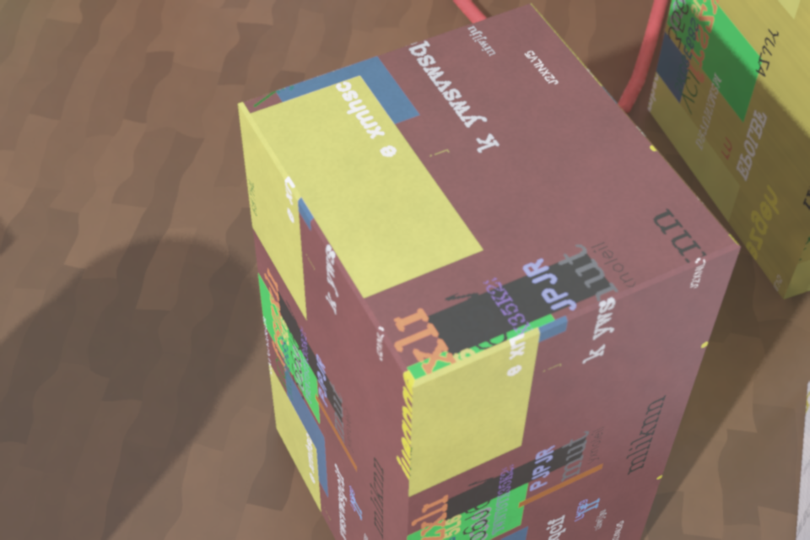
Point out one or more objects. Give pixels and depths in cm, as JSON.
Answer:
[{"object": "box", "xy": [477, 289], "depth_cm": 24.1}]

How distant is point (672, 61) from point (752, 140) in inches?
1.83

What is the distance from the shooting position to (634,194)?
256 millimetres

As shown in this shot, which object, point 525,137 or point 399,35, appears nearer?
point 525,137

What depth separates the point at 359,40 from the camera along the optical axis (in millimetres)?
473

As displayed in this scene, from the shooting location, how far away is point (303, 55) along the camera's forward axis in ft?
1.534

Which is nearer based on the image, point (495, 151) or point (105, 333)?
point (495, 151)

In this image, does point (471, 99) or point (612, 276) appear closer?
point (612, 276)

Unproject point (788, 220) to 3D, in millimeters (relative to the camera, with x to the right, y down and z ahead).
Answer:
(113, -14, 387)

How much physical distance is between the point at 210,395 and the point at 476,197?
0.496 ft

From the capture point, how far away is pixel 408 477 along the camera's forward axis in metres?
0.254

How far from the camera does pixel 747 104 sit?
39.0 centimetres

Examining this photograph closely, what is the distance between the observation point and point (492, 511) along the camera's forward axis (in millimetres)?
286

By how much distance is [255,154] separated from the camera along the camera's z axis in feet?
0.897

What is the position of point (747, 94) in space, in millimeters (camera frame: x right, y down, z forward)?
(101, -52, 388)

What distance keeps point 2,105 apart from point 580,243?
0.883 feet

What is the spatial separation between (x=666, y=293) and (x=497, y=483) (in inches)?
2.25

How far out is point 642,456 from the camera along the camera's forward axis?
30.4cm
